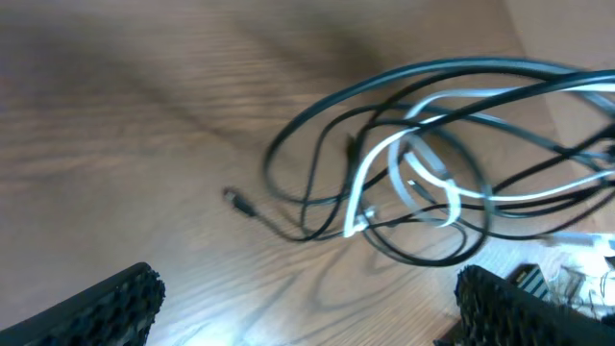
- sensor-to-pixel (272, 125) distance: 15.7 inches
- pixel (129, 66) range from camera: 13.0 inches
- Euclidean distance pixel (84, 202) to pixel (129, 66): 5.8 inches
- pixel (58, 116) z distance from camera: 11.4 inches
